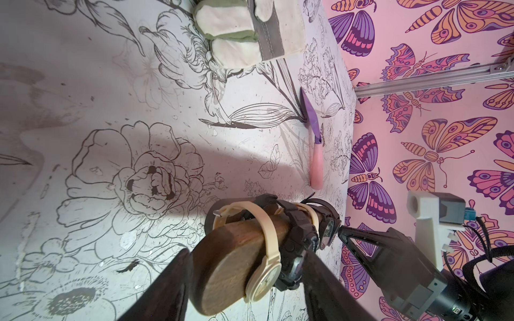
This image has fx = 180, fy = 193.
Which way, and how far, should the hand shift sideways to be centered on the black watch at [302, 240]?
right 45 millimetres
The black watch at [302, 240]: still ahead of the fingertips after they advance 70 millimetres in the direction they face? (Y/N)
N
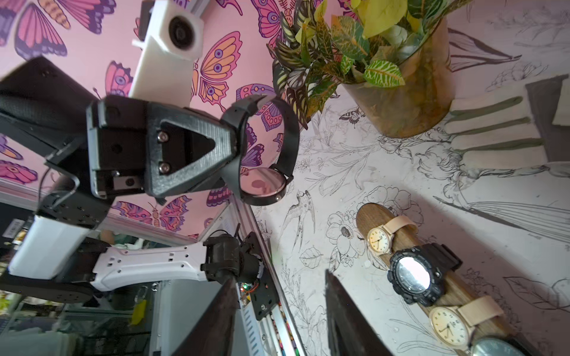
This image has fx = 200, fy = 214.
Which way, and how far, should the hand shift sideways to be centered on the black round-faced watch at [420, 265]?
right 150 millimetres
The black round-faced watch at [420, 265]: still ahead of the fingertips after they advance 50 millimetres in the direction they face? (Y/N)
Y
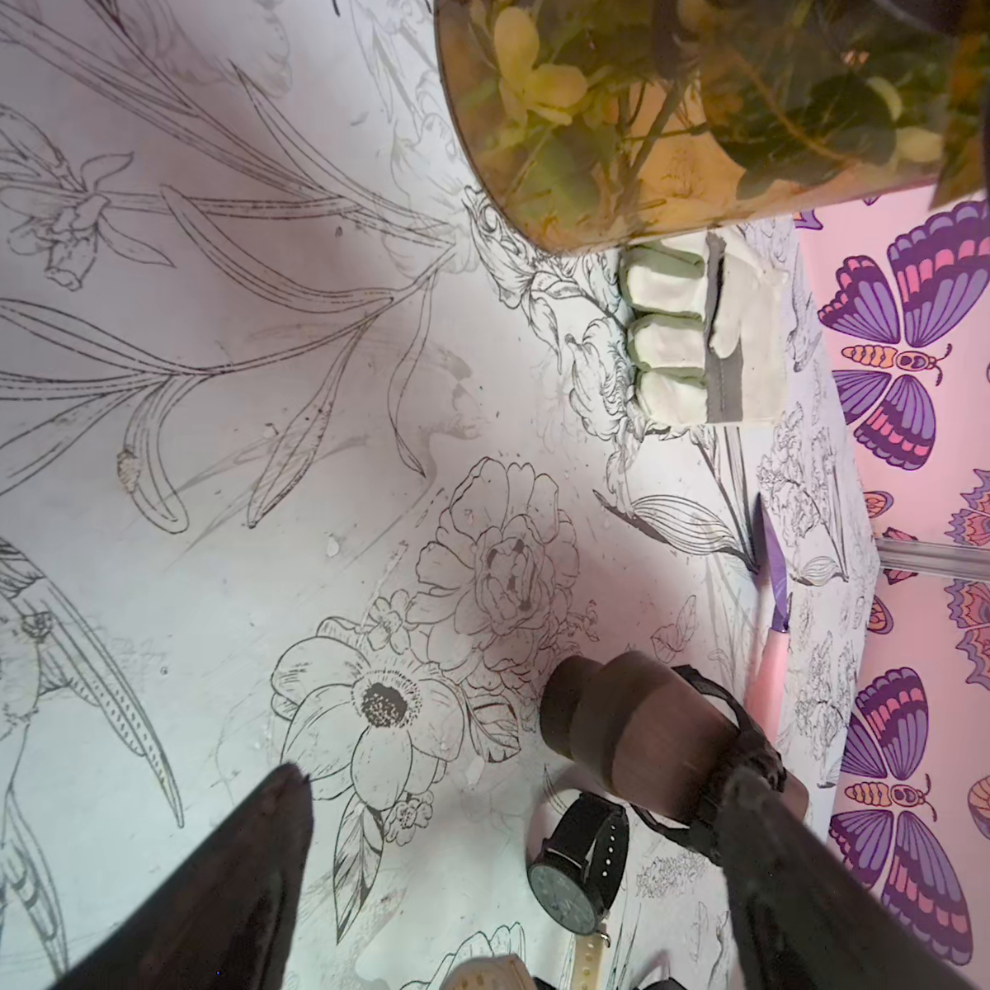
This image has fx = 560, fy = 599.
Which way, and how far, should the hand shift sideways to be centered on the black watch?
right 27 millimetres
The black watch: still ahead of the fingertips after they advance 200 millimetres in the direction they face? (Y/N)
N
